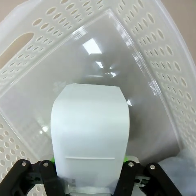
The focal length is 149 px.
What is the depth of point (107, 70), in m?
0.145
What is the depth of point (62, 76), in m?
0.160
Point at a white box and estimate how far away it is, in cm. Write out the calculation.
Position in the image: (90, 123)
Edge pixels: (51, 139), (128, 139)
Span in the image = 128 - 51 = 77 px
Actual span ~ 4.2 cm
Depth = focal length * actual span / span in the image = 149 * 4.2 / 77 = 8.1 cm
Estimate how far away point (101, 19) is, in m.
0.131
